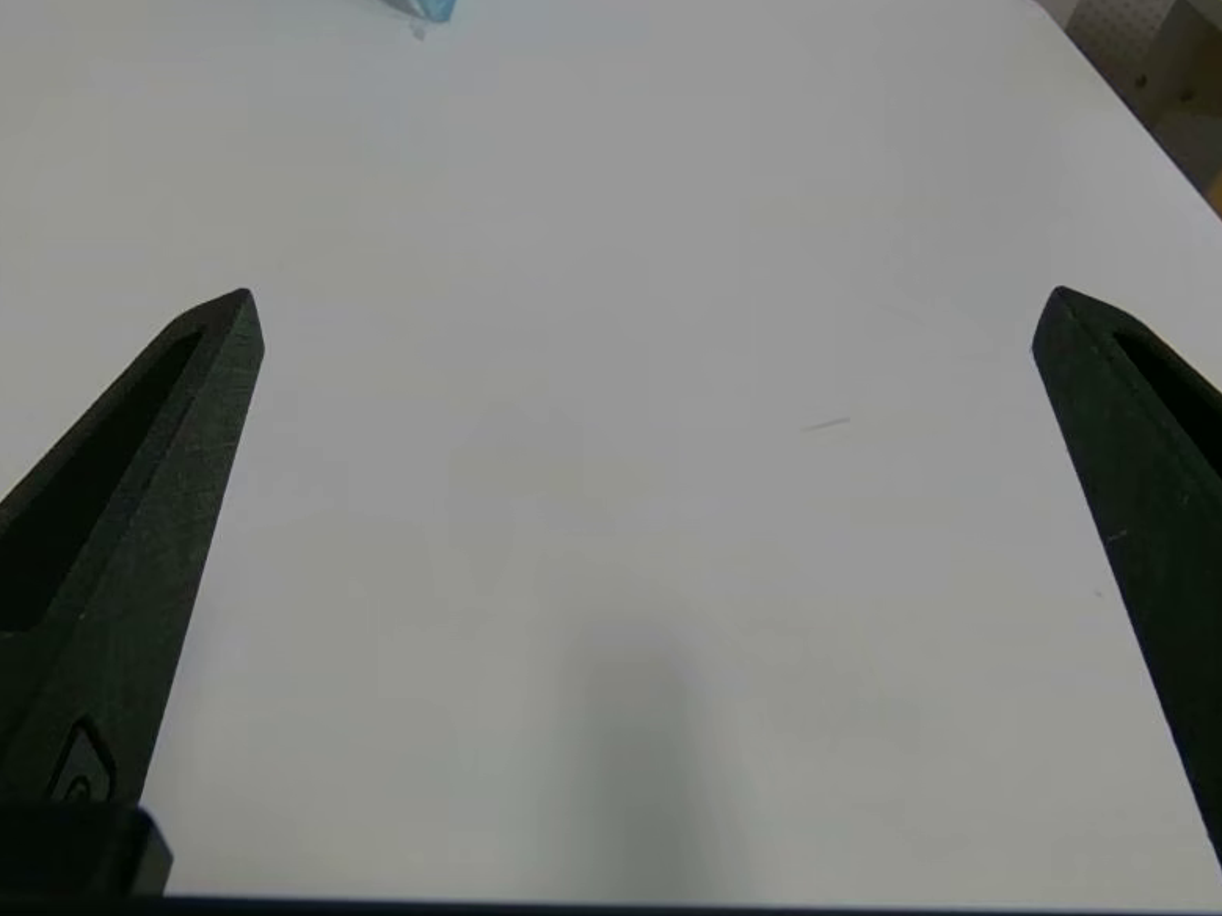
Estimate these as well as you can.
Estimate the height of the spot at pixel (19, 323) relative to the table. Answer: 0.0 in
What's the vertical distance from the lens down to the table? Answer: 7.5 in
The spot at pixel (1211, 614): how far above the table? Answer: 5.1 in
